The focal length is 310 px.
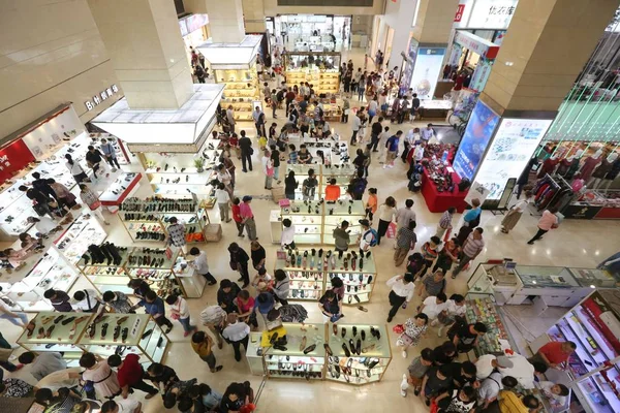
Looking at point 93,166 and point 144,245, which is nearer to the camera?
point 144,245

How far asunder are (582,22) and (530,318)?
6.80m

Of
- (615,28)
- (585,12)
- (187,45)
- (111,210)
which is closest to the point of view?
(585,12)

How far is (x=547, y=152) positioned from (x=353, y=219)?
26.9 ft

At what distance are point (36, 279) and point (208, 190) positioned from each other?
4751 millimetres

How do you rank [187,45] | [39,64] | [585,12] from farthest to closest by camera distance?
[187,45] → [39,64] → [585,12]

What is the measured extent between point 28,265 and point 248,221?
4.97 meters

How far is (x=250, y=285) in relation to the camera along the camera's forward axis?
25.2ft

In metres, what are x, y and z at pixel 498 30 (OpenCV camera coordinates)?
(9.98, -9.33, 16.20)

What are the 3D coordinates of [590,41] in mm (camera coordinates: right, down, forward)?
(6491, -3813, 7082)

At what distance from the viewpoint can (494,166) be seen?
9242 mm

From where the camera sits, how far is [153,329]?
5973 millimetres

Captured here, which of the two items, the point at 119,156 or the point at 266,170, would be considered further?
the point at 119,156

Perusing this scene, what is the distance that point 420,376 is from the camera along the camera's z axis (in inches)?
213

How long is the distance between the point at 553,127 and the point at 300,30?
16.5m

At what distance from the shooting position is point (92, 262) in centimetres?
673

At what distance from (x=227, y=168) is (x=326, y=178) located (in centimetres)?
326

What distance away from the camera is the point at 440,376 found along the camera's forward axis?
4.62 metres

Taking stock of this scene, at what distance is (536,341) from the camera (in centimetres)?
632

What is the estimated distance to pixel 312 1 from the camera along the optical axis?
1942 centimetres

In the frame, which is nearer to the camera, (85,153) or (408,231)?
(408,231)

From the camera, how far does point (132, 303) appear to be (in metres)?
7.44

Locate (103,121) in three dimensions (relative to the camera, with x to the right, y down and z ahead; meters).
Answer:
(-4.71, -1.95, 7.00)
